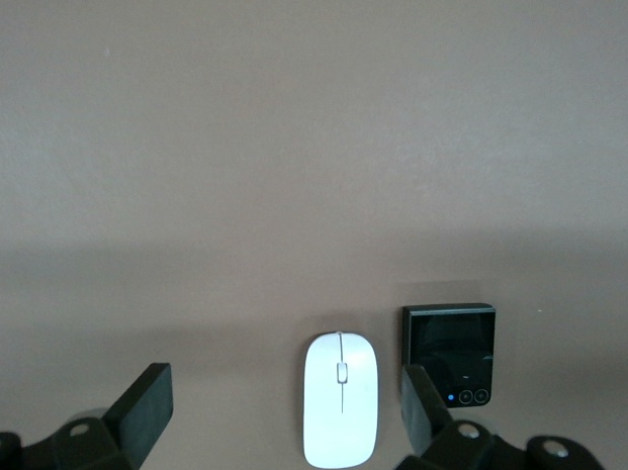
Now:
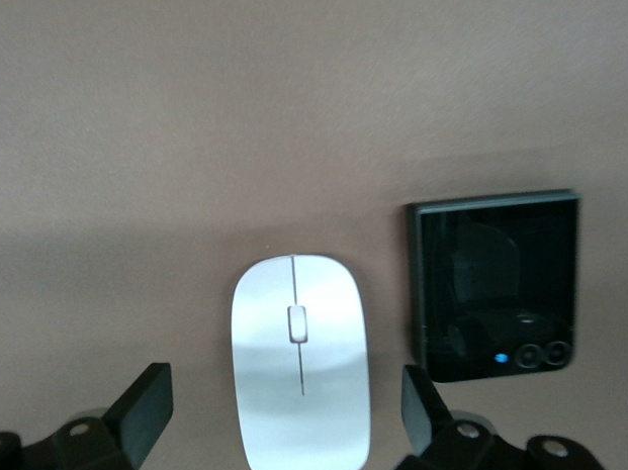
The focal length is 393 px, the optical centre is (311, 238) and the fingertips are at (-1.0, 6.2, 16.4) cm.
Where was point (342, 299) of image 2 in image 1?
[366, 360]
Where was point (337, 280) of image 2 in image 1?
[364, 349]
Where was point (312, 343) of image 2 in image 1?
[349, 384]
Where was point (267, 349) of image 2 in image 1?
[324, 385]
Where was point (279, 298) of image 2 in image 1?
[332, 357]
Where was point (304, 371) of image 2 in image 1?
[344, 400]
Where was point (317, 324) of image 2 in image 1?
[352, 374]
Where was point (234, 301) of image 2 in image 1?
[306, 357]
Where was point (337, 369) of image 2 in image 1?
[361, 400]
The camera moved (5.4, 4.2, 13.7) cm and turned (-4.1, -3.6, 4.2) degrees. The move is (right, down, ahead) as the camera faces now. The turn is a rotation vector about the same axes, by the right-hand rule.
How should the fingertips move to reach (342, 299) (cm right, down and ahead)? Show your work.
In image 1: (366, 360)
Lens distortion: small
Corrected for the turn = (366, 360) rotated by (4.1, 3.6, -4.2) degrees = (398, 326)
Shift in x = 398 - 342 = 56 px
Pixels from centre = 398 - 311 = 87 px
Depth = (focal length * move right - pixels from centre * move ahead) / shift = (393 * 5.4 - 87 * 13.7) / 56 = (2122.2 - 1191.9) / 56 = 930.3 / 56 = 16.6 cm
Right of the camera = (x - centre x) * depth / focal length = (342 - 311) * 16.6 / 393 = 1.3 cm
Down from the camera = (y - centre y) * depth / focal length = (299 - 238) * 16.6 / 393 = 2.6 cm
Offset = (right, down, depth) - fingertips = (1.3, 2.6, 16.6) - (-1.0, 6.2, 16.4) = (2.3, -3.6, 0.2) cm
Would closing now pinch that exact spot? no
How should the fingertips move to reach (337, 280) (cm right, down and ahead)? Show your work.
In image 1: (364, 349)
Lens distortion: small
Corrected for the turn = (364, 349) rotated by (4.1, 3.6, -4.2) degrees = (395, 315)
Shift in x = 395 - 337 = 58 px
Pixels from centre = 395 - 311 = 84 px
Depth = (focal length * move right - pixels from centre * move ahead) / shift = (393 * 5.4 - 84 * 13.7) / 58 = (2122.2 - 1150.8) / 58 = 971.4 / 58 = 16.7 cm
Right of the camera = (x - centre x) * depth / focal length = (337 - 311) * 16.7 / 393 = 1.1 cm
Down from the camera = (y - centre y) * depth / focal length = (280 - 238) * 16.7 / 393 = 1.8 cm
Offset = (right, down, depth) - fingertips = (1.1, 1.8, 16.7) - (-1.0, 6.2, 16.4) = (2.1, -4.4, 0.3) cm
Would closing now pinch that exact spot? no
